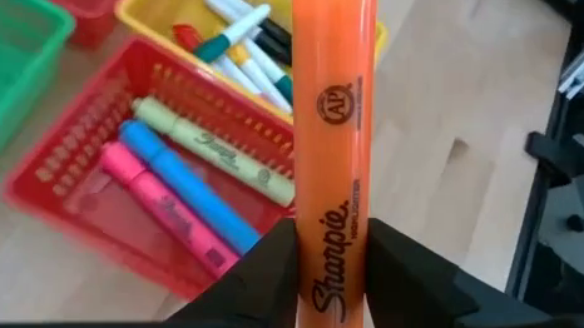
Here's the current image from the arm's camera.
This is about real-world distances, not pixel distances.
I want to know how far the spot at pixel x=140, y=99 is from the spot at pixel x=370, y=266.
Roughly 20.8 centimeters

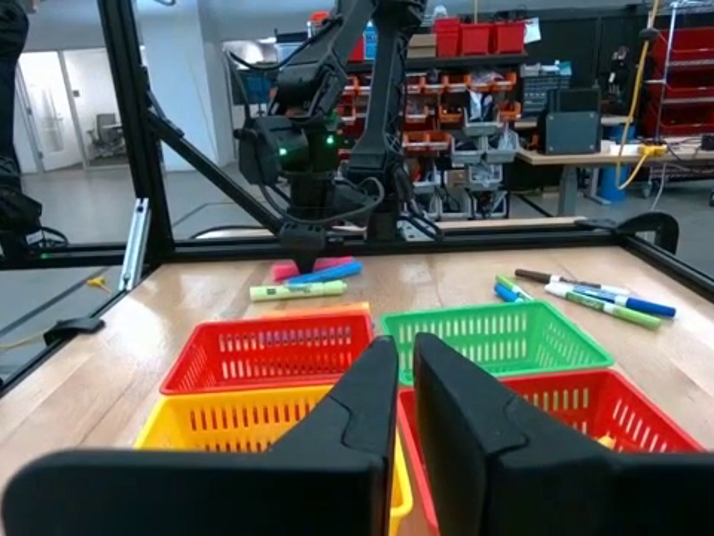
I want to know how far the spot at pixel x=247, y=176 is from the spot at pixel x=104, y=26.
Roughly 32.4 centimeters

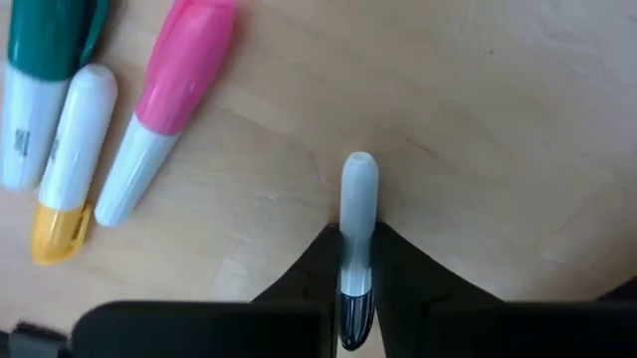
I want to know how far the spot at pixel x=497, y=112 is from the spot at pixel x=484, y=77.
Roughly 1.0 centimeters

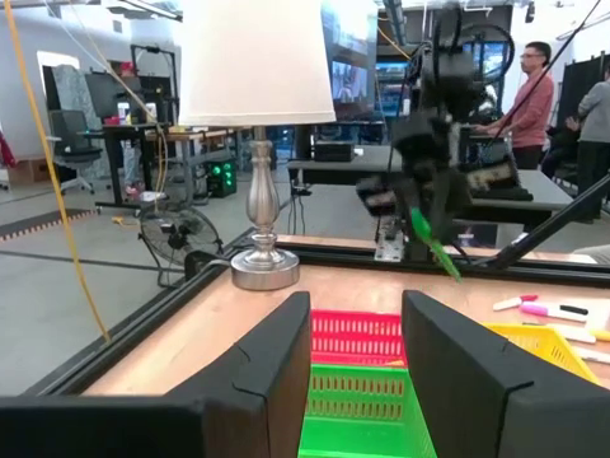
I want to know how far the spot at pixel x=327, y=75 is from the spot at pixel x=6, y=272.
Roughly 337.3 centimeters

